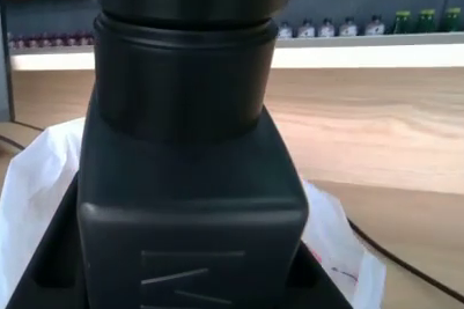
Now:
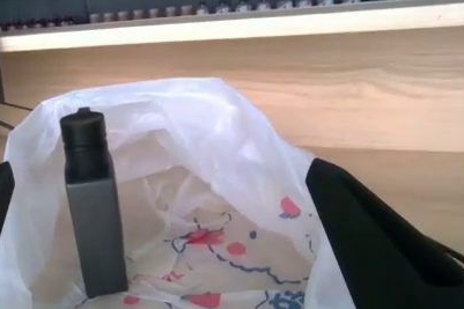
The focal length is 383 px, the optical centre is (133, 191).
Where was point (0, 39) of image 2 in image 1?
[15, 58]
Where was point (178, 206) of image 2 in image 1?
hidden
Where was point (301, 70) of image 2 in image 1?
[325, 102]
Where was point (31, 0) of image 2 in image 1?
[53, 16]
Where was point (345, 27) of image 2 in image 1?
[375, 62]
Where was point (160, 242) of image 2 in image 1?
hidden
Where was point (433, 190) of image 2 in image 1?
out of view
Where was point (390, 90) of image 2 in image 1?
[420, 128]
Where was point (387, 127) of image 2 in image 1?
[415, 167]
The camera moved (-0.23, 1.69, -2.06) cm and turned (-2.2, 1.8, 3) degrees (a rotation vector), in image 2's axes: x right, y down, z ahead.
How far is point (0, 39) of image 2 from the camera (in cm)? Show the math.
Same point in image 1: (15, 58)
Lens distortion: small
Without the rotation = (15, 58) rotated by (2.2, -1.8, -3) degrees = (-7, 47)
Disparity in y = 47 - 39 = 8 px, too small to triangulate
Estimated depth ≈ 48.4 cm
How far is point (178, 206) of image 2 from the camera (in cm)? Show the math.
Same point in image 1: hidden, so can't triangulate
Estimated depth ≈ 39.2 cm
